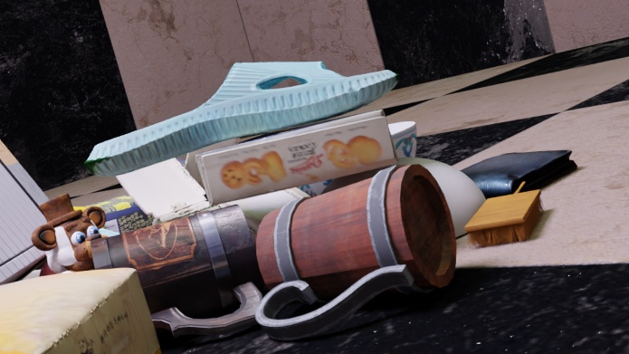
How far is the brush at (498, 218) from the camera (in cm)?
64.1
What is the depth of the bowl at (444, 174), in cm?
69.6
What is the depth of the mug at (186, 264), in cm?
58.3
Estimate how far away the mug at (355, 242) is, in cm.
53.3
